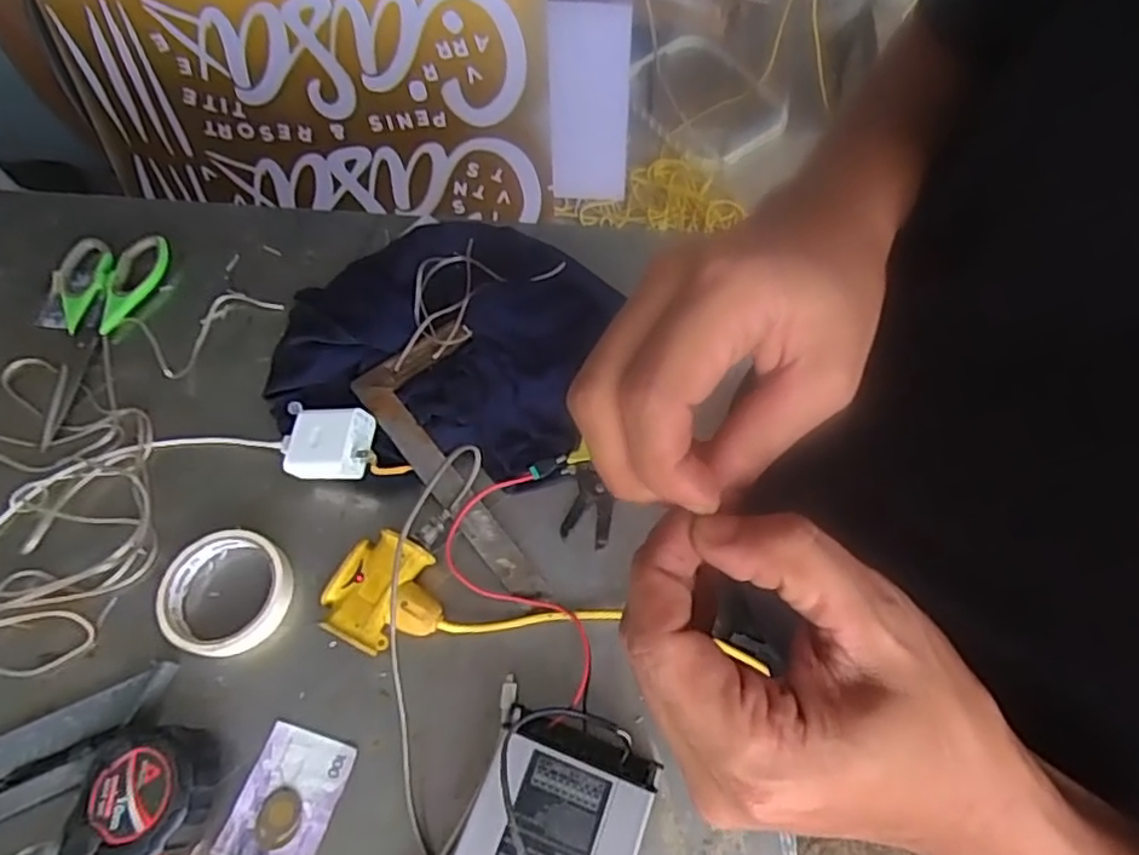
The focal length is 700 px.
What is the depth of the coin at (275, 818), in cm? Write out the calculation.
Opposite edges: (292, 787), (265, 851)
Real span parallel to the image plane ≈ 4.7 cm
Span in pixels = √((292 − 265)² + (851 − 787)²) = 69 px
Distance from the camera = focal length × real span / span in pixels = 700 × 4.7 / 69 = 47.7 cm
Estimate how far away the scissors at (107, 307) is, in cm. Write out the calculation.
Opposite edges: (172, 258), (57, 417)
Real span parallel to the image plane ≈ 18.5 cm
Span in pixels = √((172 − 57)² + (417 − 258)²) = 196 px
Distance from the camera = focal length × real span / span in pixels = 700 × 18.5 / 196 = 66.1 cm
